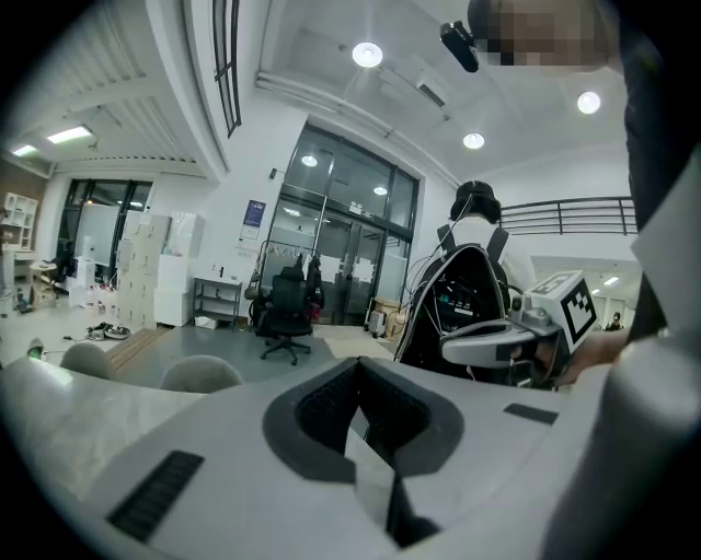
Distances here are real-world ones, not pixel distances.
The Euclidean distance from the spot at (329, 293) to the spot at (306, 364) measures 1.86 meters.
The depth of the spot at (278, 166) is 2.67 meters.
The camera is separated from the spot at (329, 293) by 3.60 meters.
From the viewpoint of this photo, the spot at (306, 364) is 1.89 meters away.
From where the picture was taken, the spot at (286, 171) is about 2.78 meters away.
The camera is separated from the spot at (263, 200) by 2.61 meters.
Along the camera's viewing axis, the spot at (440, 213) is 4.64 meters out.
